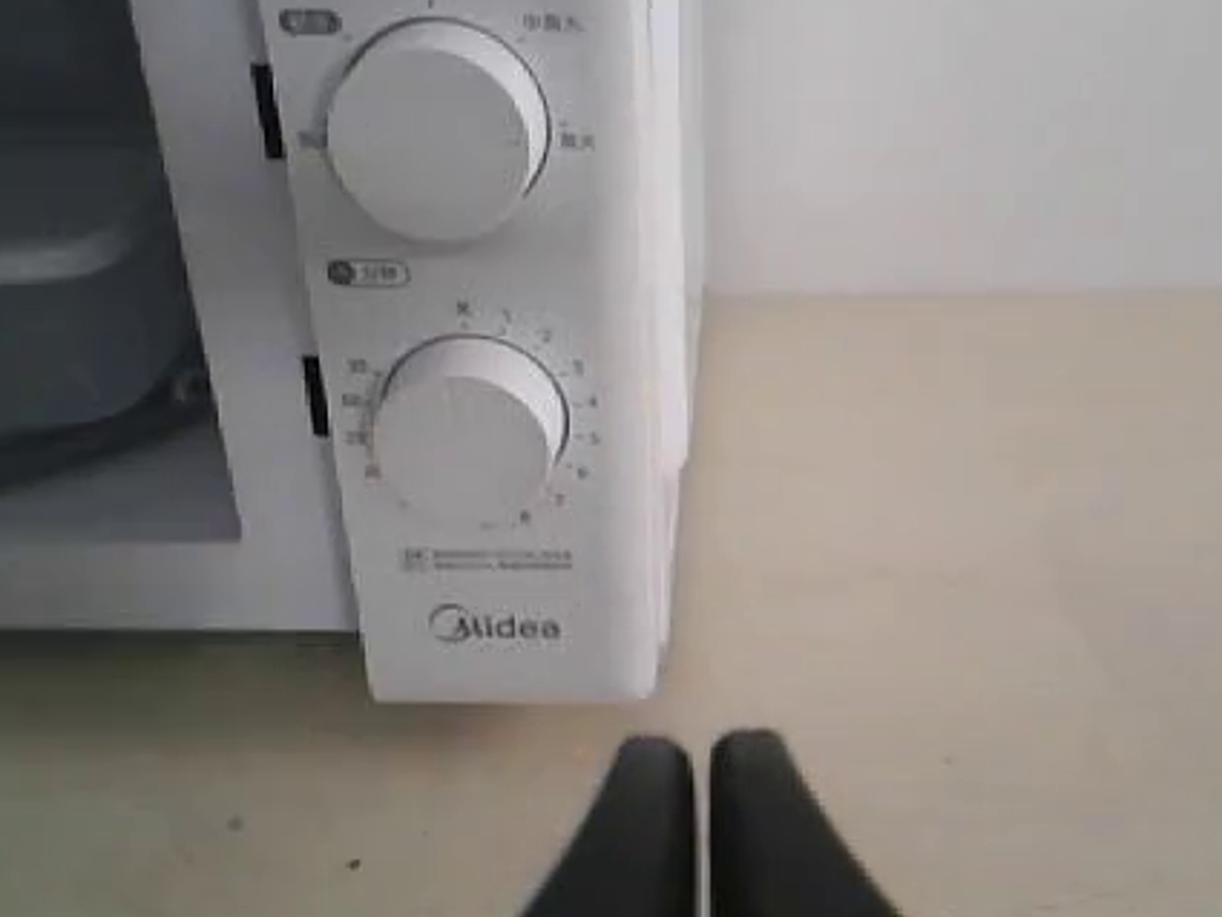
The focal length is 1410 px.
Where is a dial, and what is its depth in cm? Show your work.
Position in the image: (438, 127)
Edges: (358, 52), (517, 211)
Size in pixels = sqrt((517 - 358)^2 + (211 - 52)^2) = 225 px
Physical size ≈ 4.6 cm
Depth = focal length * physical size / size in pixels = 1410 * 4.6 / 225 = 28.8 cm
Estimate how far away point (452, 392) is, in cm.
33.6
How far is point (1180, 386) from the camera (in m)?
0.623
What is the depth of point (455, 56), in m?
0.294
